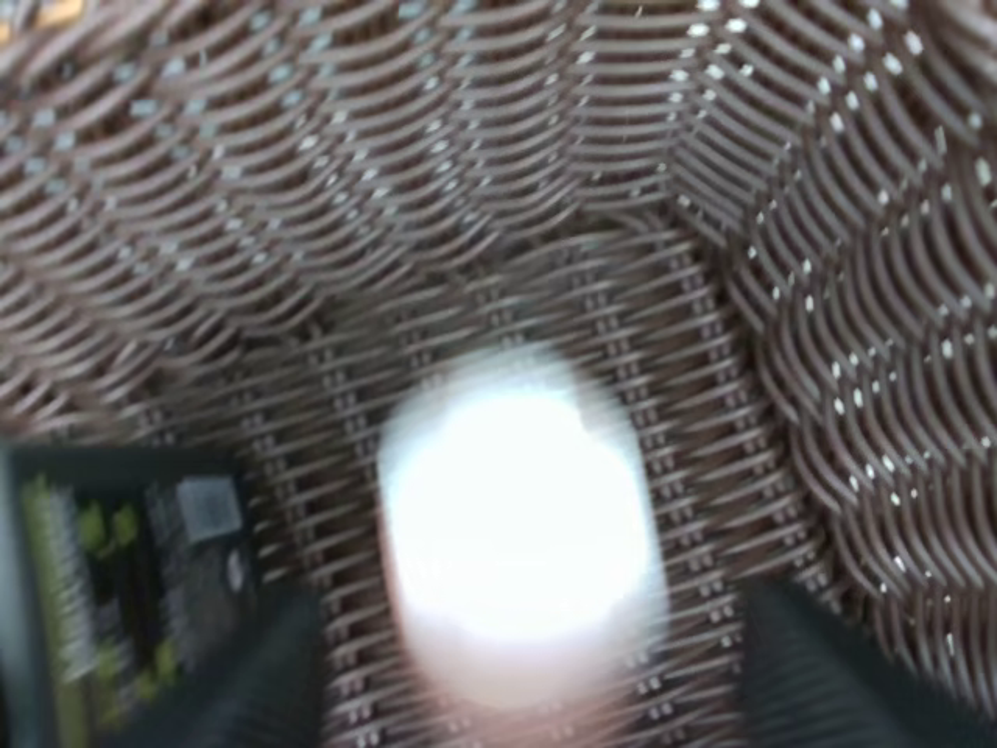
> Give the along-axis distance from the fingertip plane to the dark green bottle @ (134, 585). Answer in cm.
1.8 cm
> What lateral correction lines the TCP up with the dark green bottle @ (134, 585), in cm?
left: 5.9 cm
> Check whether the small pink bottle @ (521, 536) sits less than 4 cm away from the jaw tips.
no
